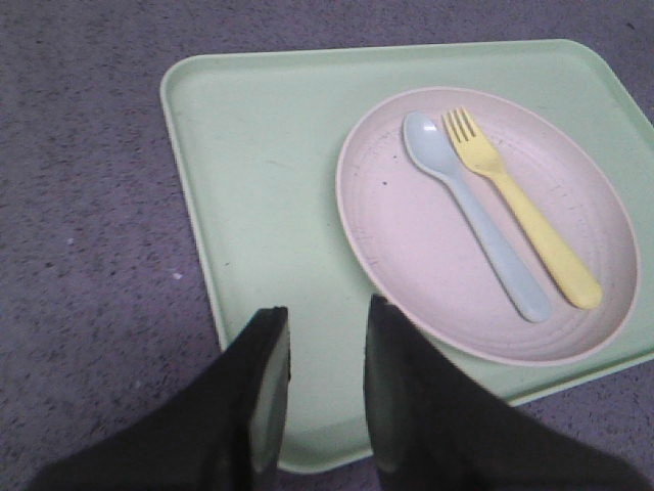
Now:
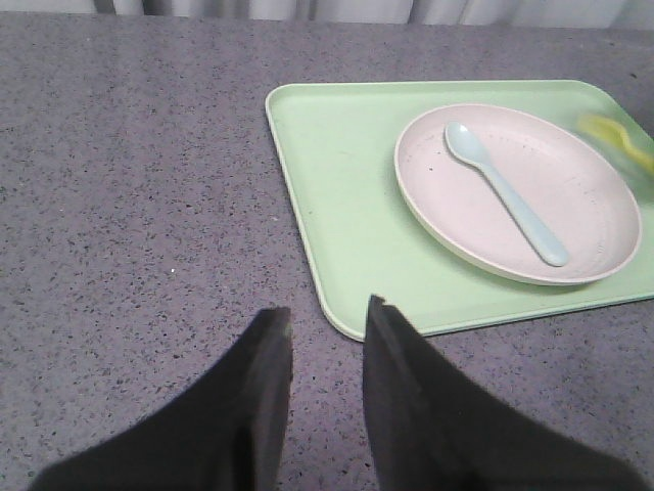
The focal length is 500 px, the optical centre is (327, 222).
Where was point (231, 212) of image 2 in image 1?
[113, 270]
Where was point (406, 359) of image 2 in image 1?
on the gripper
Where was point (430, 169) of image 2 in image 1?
[384, 183]
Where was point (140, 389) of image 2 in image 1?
out of view
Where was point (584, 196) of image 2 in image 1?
[568, 213]
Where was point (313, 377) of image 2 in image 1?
out of view
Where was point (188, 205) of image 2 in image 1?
[49, 263]
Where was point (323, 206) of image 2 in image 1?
[243, 250]
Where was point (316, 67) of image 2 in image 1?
[237, 20]
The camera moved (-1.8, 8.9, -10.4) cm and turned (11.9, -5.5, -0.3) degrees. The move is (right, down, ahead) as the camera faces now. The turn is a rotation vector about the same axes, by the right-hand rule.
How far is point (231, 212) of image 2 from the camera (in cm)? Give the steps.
Match in image 1: (113, 270)
Lens distortion: small
With the camera's turn undone = (113, 270) rotated by (-11.9, 5.5, 0.3) degrees = (160, 374)
Disparity in y = 374 - 212 = 162 px
Pixels from centre = 374 - 222 = 152 px
Depth = (focal length · move down - pixels from centre · move ahead) / disparity = (500 · 8.9 - 152 · (-10.4)) / 162 = (4450 - (-1580.8)) / 162 = 6030.8 / 162 = 37.2 cm
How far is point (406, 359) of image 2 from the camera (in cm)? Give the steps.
Match in image 1: it moves with the camera, so can't triangulate
Depth ≈ 8.9 cm
